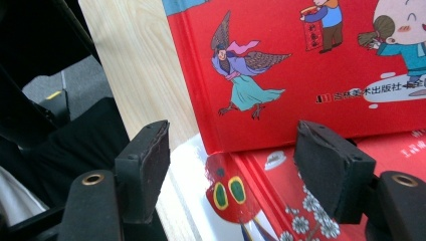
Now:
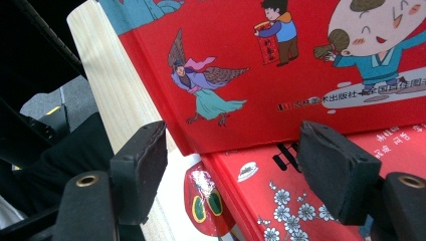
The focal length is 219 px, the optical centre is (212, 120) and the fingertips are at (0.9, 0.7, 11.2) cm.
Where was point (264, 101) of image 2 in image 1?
[303, 91]
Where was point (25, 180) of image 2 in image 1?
[33, 160]
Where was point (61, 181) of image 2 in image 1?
[71, 164]
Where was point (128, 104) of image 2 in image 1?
[143, 89]
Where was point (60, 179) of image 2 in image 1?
[70, 161]
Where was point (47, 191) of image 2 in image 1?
[56, 173]
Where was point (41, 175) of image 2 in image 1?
[50, 156]
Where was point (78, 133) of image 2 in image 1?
[85, 117]
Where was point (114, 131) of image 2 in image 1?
[128, 114]
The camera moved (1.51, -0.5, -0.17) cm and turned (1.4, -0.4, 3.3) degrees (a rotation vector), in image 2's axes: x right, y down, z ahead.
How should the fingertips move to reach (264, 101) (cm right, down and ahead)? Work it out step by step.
In image 1: (303, 91)
Lens distortion: small
With the camera's turn undone = (303, 91) rotated by (-1.4, 0.4, -3.3) degrees = (303, 91)
Parallax in x = 303 - 264 = 39 px
Pixels from centre = 303 - 212 = 91 px
Depth = (focal length * move right - pixels from centre * move ahead) / parallax = (219 * 1.51 - 91 * (-0.17)) / 39 = (330.69 - (-15.47)) / 39 = 346.16 / 39 = 8.9 cm
Right of the camera = (x - centre x) * depth / focal length = (264 - 212) * 8.9 / 219 = 2.1 cm
Down from the camera = (y - centre y) * depth / focal length = (101 - 120) * 8.9 / 219 = -0.8 cm
Offset = (right, down, depth) - fingertips = (2.1, -0.8, 8.9) - (0.9, 0.7, 11.2) = (1.2, -1.5, -2.3) cm
Is that point where the fingertips would close? no
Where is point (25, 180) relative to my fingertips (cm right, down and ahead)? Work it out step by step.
In image 1: (33, 160)
Lens distortion: small
With the camera's turn undone = (33, 160) rotated by (-1.4, 0.4, -3.3) degrees = (37, 176)
Parallax in x = 37 - 25 = 12 px
Pixels from centre = 37 - 212 = -175 px
Depth = (focal length * move right - pixels from centre * move ahead) / parallax = (219 * 1.51 - (-175) * (-0.17)) / 12 = (330.69 - 29.75) / 12 = 300.94 / 12 = 25.1 cm
Right of the camera: about -21.7 cm
Down from the camera: about 7.0 cm
Offset = (right, down, depth) - fingertips = (-21.7, 7.0, 25.1) - (0.9, 0.7, 11.2) = (-22.6, 6.3, 13.9) cm
Is that point where the fingertips would close? no
